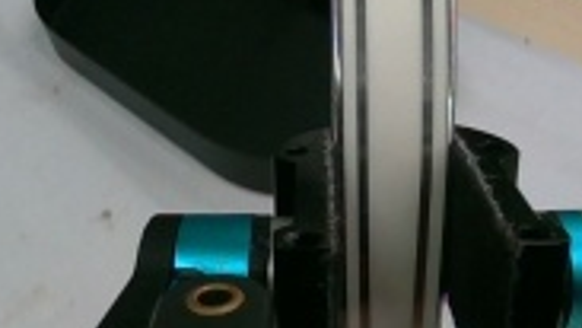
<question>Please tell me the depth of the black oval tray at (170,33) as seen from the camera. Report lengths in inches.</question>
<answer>17.9</answer>
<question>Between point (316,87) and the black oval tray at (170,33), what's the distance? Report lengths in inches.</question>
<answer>4.5</answer>
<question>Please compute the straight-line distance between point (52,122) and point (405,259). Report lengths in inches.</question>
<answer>14.2</answer>
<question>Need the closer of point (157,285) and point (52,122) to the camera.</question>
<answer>point (157,285)</answer>
